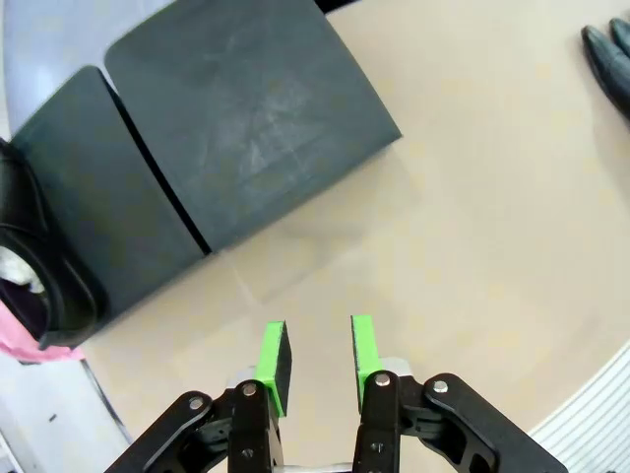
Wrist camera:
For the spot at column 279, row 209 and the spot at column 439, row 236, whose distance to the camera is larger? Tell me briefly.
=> Farther: the spot at column 439, row 236
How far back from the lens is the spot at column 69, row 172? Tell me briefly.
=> I'd say 30.5cm.
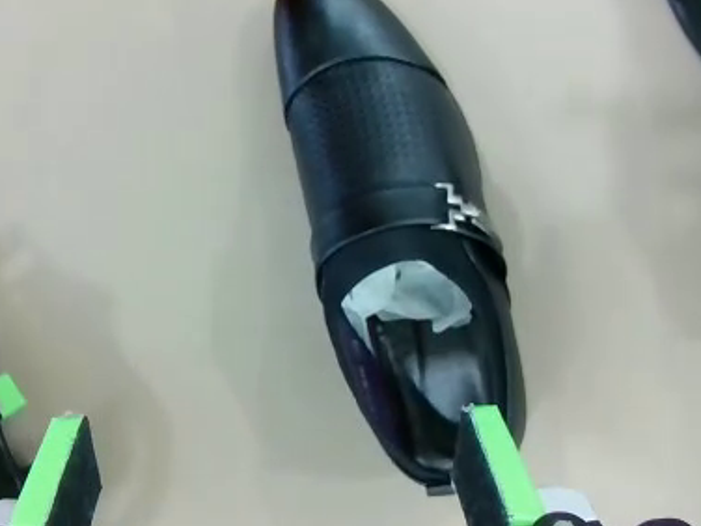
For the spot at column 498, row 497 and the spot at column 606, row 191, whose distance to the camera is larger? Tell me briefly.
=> Farther: the spot at column 606, row 191
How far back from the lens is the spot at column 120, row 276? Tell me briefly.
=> I'd say 40.1cm.
